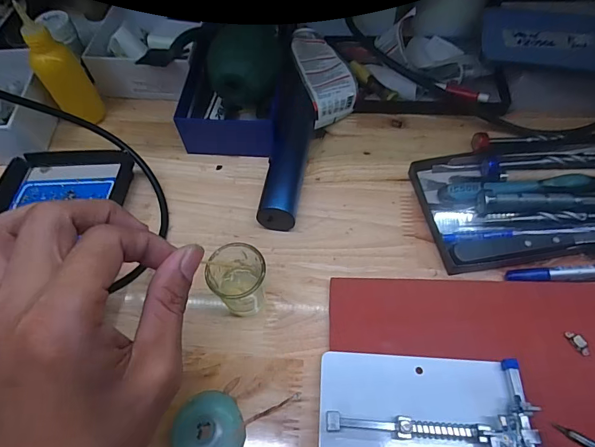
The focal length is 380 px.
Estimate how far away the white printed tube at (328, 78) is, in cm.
36.2
